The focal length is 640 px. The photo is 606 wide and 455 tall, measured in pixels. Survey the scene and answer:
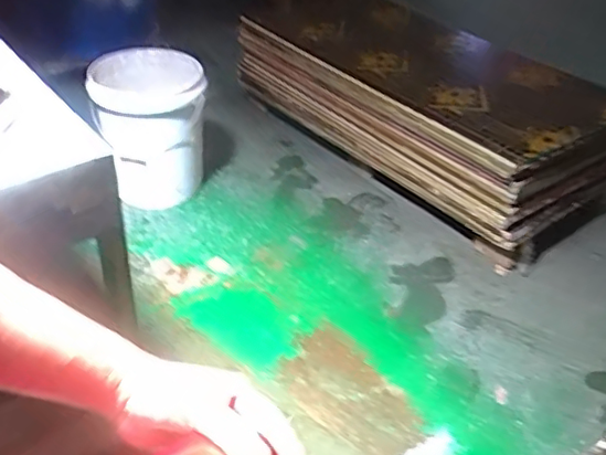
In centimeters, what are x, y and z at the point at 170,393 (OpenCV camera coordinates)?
(-9.0, 11.2, 43.2)

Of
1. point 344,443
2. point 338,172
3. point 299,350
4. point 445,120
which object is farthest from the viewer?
point 338,172

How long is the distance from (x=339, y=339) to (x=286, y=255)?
11.59 inches

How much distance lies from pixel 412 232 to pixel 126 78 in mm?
893

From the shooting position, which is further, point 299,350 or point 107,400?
point 299,350

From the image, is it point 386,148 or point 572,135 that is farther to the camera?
point 386,148

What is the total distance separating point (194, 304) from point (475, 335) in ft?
2.220

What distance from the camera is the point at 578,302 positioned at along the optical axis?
5.267ft

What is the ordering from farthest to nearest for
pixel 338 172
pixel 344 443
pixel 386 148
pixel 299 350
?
pixel 338 172
pixel 386 148
pixel 299 350
pixel 344 443

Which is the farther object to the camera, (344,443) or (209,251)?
(209,251)

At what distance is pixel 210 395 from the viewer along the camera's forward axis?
0.439m

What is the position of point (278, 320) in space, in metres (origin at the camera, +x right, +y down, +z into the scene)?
(-0.058, 0.221, 1.522)

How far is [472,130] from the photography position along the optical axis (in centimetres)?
160.2

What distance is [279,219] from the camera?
1.795 meters

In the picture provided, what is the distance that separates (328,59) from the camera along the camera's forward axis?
1916 mm

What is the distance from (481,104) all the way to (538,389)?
72.8 cm

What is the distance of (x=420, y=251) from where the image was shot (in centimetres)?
172.7

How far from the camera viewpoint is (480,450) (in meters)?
1.293

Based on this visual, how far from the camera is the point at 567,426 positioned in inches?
52.84

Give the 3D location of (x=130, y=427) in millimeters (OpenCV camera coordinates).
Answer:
(-121, 140, 447)

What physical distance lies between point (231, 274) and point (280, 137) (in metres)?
0.715

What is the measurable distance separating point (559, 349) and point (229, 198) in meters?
0.968

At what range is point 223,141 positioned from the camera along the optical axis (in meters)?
2.113
